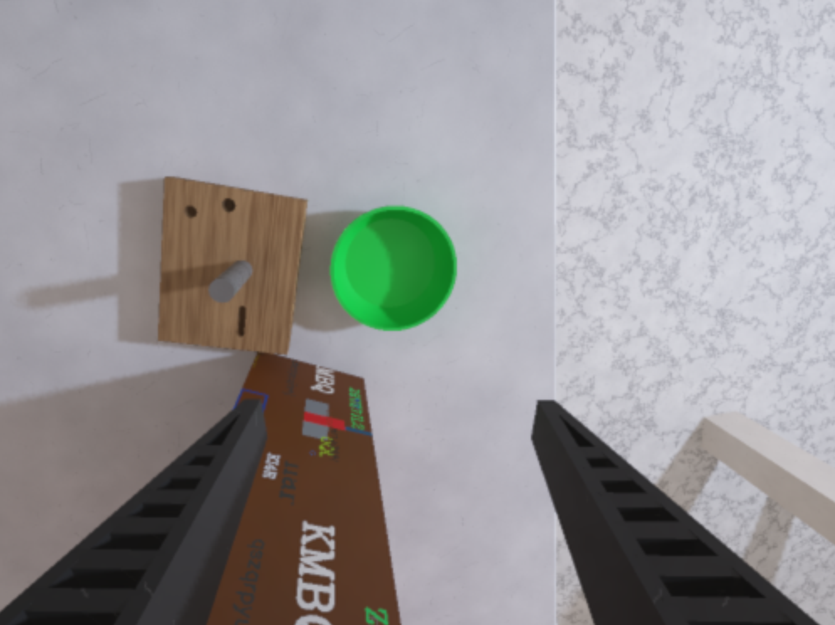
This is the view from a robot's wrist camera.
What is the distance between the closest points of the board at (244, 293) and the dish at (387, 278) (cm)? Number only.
1.9
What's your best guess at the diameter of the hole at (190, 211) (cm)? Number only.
0.7
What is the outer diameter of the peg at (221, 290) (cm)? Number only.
1.2
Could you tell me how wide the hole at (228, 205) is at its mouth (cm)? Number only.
0.8
